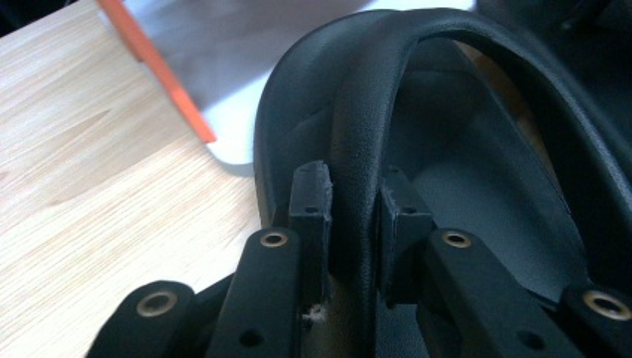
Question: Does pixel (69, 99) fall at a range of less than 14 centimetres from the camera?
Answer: no

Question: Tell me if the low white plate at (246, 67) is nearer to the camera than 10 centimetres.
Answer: no

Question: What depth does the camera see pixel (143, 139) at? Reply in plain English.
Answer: About 20.9 centimetres from the camera.

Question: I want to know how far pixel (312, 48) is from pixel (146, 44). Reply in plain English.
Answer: Around 8.6 centimetres, point to point.

